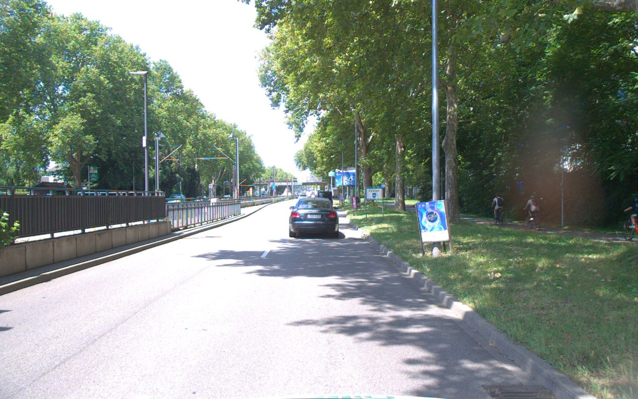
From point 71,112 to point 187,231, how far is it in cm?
4796

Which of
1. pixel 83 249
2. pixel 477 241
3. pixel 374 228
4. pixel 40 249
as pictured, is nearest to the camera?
pixel 40 249

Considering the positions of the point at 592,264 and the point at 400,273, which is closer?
the point at 592,264

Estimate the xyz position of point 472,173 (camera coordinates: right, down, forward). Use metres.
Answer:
(12.88, -1.89, 46.73)

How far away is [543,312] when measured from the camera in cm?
602

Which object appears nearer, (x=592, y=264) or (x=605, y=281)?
(x=605, y=281)

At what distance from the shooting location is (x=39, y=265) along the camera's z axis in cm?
973

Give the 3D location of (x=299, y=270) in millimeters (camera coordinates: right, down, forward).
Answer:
(-498, 1406, 10708)

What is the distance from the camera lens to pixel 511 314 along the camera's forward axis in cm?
616

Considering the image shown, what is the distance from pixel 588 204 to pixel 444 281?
23927mm

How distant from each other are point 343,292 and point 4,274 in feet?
17.8

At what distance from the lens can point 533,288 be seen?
717 cm

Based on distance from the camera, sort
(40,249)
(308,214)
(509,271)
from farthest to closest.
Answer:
(308,214) → (40,249) → (509,271)

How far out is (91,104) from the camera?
5970cm

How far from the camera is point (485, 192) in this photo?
1992 inches

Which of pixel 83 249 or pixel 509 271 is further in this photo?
pixel 83 249

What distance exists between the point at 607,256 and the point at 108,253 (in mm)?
9933

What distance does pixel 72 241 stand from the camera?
36.4 ft

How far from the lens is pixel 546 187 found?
3677 cm

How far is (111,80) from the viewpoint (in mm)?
63151

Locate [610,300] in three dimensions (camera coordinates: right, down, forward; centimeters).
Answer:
(334, 116, 625)

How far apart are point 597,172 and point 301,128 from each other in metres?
30.1

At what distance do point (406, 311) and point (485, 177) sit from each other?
3942 cm
